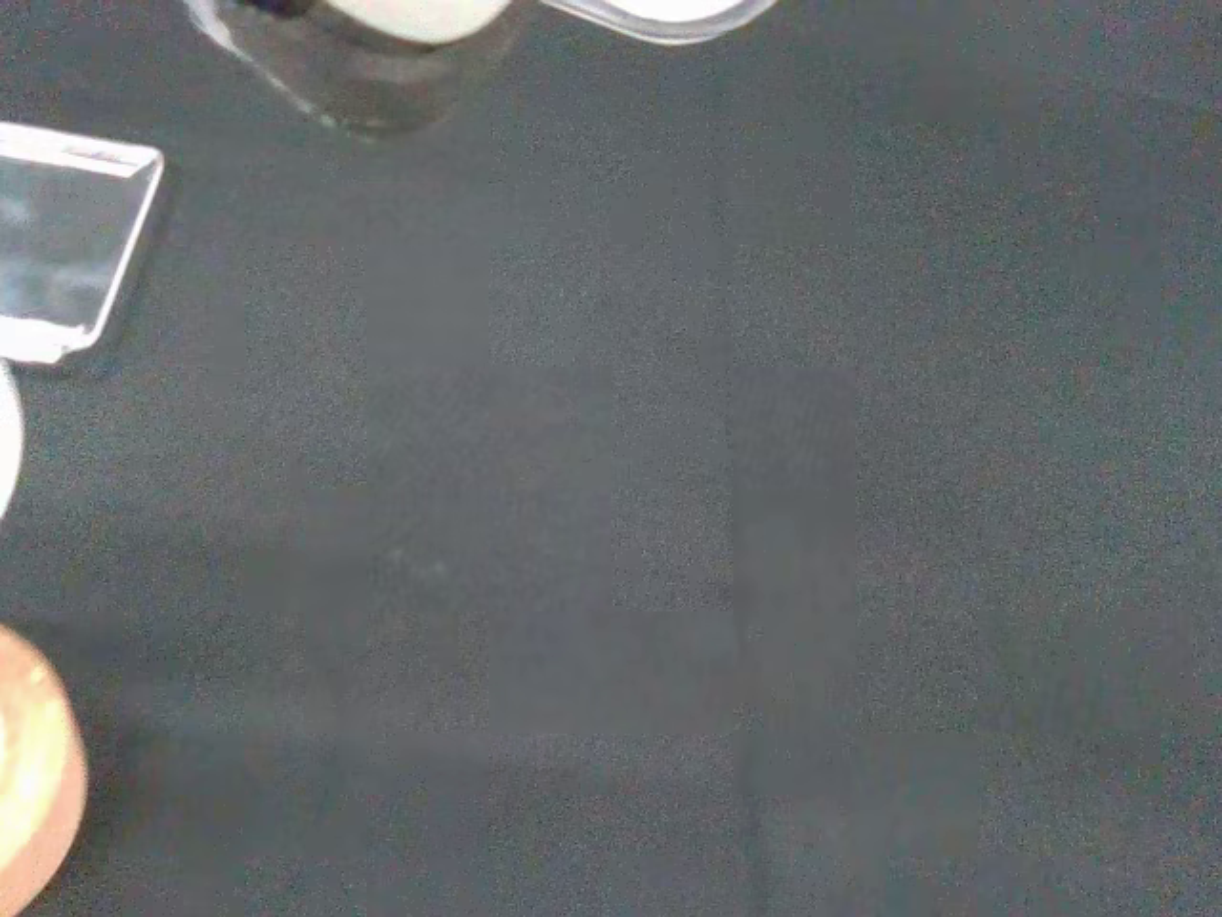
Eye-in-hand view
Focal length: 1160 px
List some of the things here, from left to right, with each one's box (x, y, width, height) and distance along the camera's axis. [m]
1. orange round object: [0, 627, 88, 290]; 0.275 m
2. clear plastic container: [0, 124, 164, 239]; 0.417 m

